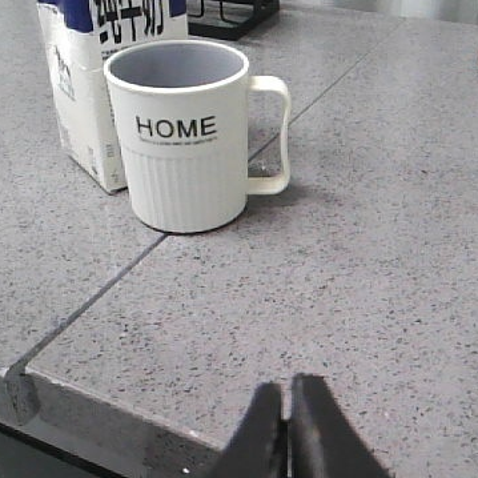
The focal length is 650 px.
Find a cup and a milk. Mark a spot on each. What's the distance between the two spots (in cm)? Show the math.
Cup: at (188, 133), depth ≈ 36.5 cm
Milk: at (103, 59), depth ≈ 39.9 cm
Offset across the image ≈ 7.6 cm
Depth offset = 39.9 - 36.5 = 3.4 cm
Distance = sqrt(offset across the image^2 + depth offset^2) = sqrt(7.6^2 + 3.4^2) = 8.3 cm
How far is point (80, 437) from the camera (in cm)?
32.6
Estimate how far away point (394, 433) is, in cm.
28.8
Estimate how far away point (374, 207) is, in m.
0.436
